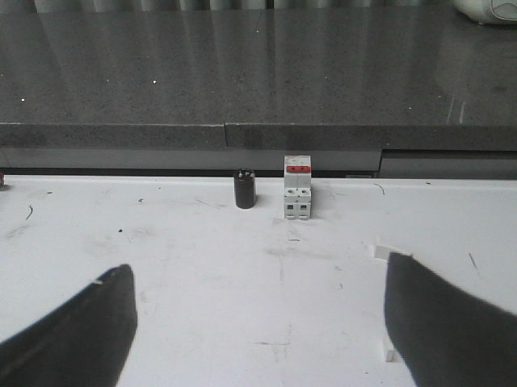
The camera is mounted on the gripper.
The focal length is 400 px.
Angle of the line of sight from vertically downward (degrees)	51
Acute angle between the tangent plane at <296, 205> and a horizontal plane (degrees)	90
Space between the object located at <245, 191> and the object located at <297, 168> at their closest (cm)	4.3
